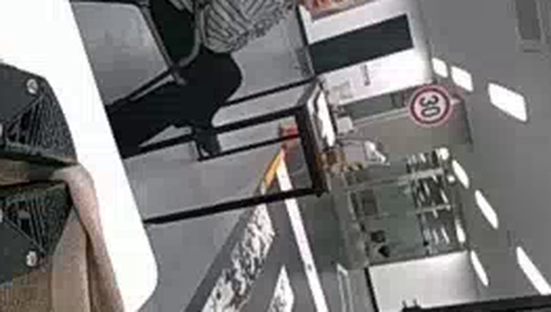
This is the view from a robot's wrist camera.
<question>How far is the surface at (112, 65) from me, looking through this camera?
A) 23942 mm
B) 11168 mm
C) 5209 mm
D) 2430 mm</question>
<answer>D</answer>
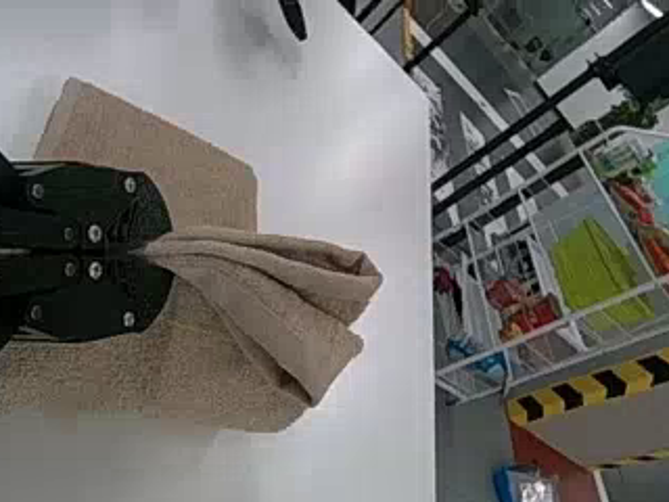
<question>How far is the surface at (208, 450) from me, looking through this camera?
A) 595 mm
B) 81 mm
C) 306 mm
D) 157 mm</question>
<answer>C</answer>
